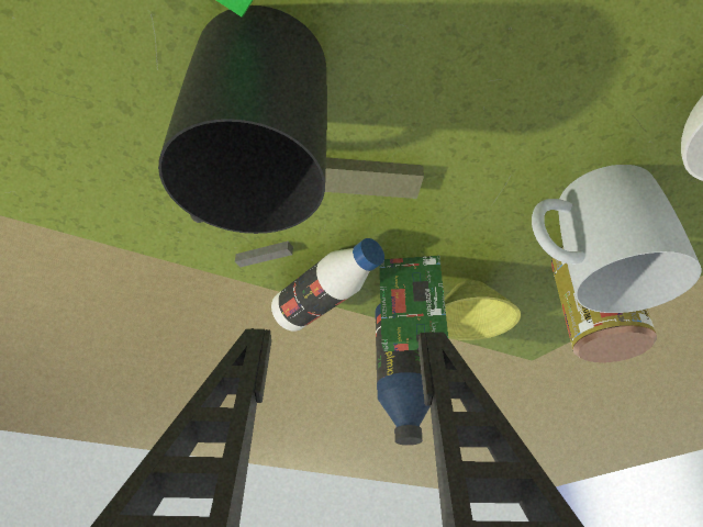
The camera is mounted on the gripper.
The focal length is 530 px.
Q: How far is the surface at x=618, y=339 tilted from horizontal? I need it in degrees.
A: ~0 degrees
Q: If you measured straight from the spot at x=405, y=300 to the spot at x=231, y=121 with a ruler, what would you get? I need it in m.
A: ~0.312 meters
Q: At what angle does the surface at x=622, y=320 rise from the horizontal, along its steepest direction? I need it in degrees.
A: ~90 degrees
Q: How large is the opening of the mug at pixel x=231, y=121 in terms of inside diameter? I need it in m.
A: ~0.094 meters
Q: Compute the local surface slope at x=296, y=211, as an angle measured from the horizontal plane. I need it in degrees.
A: ~90 degrees
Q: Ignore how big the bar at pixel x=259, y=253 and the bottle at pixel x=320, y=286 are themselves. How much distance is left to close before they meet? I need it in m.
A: ~0.026 meters
